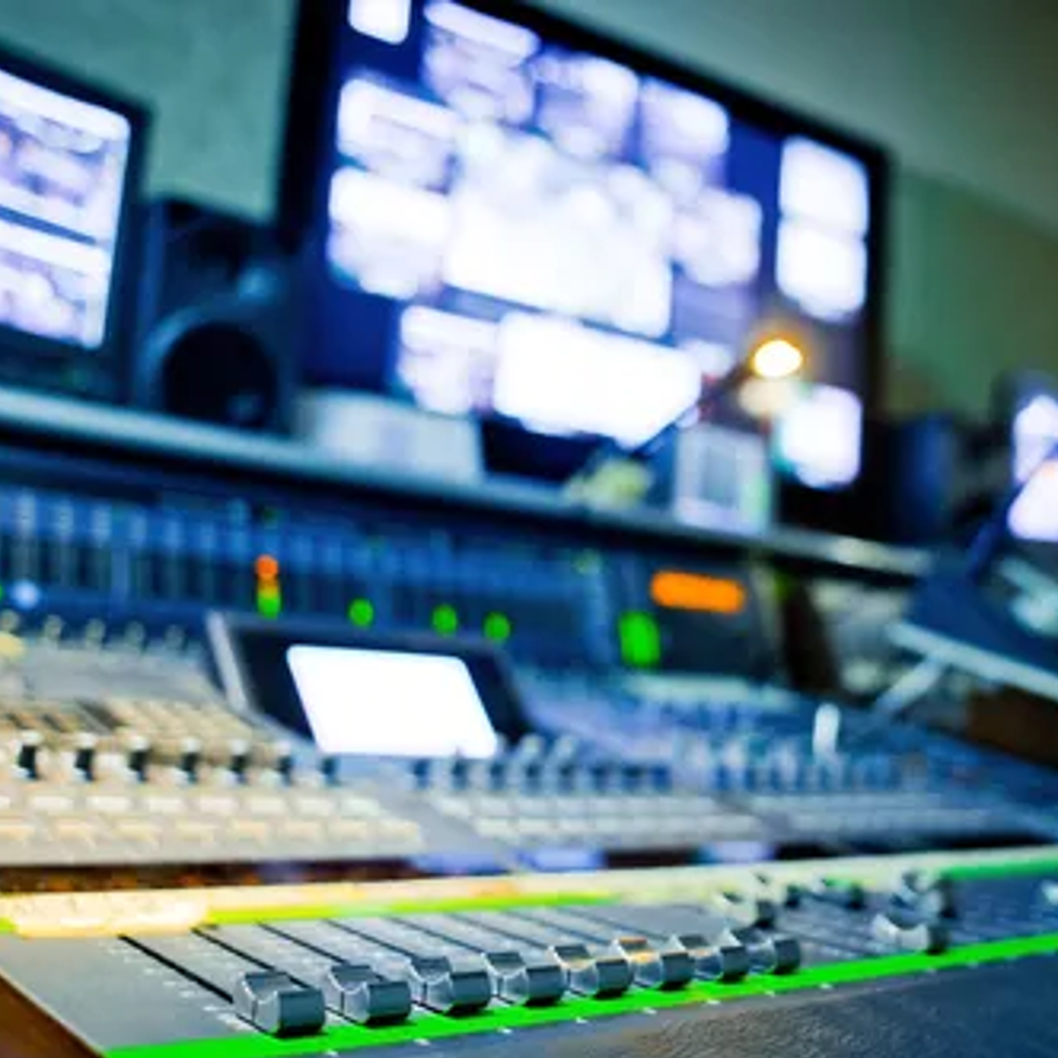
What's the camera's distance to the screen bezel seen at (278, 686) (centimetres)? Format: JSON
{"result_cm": 114.2}

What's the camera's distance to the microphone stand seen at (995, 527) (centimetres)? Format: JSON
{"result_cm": 162.8}

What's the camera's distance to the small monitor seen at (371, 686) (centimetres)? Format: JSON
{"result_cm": 119.4}

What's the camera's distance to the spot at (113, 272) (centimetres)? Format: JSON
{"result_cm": 138.7}

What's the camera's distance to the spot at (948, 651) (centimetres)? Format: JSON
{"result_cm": 161.0}

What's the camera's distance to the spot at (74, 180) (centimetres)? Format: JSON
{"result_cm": 136.7}

